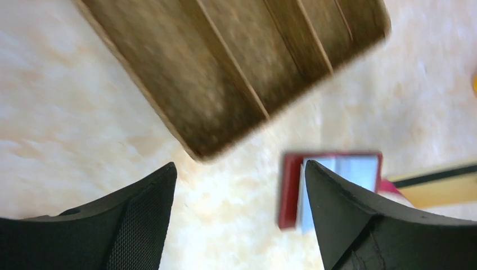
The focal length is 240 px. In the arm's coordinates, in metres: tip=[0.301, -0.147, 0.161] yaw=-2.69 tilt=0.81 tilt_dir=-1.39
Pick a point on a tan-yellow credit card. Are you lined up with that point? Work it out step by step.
Tan-yellow credit card: at (442, 185)
Where the gripper would land if lowered straight down: (209, 140)
Offset right in the picture: about 0.206 m
Offset up in the picture: about -0.036 m
Picture right, in the arm's axes = (cos(yaw), sin(yaw)) = (cos(-2.69), sin(-2.69)) = (-0.900, -0.436)
Picture up, in the arm's axes = (-sin(yaw), cos(yaw)) = (0.436, -0.900)
Move = offset right * picture right + offset up * picture up = 0.206 * (-0.900, -0.436) + (-0.036) * (0.436, -0.900) = (-0.201, -0.057) m
New position = tip + move = (0.301, -0.147) + (-0.201, -0.057) = (0.100, -0.204) m
Length of the move = sqrt((-0.201)^2 + (-0.057)^2) = 0.209 m
Lined up (within 0.02 m)? 0.209 >= 0.02, so no
